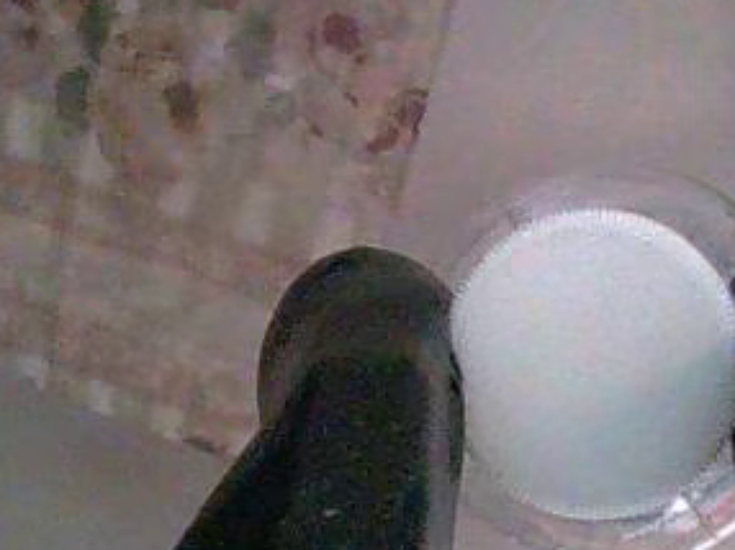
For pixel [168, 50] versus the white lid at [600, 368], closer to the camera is the white lid at [600, 368].
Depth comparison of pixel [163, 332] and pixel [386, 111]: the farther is pixel [163, 332].
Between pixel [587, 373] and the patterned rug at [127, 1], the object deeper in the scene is the patterned rug at [127, 1].
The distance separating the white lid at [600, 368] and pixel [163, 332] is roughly 0.651 metres.
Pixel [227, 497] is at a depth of 0.072 metres.
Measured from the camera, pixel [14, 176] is 0.721 metres away.
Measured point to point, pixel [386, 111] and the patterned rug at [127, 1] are 0.175 metres apart.
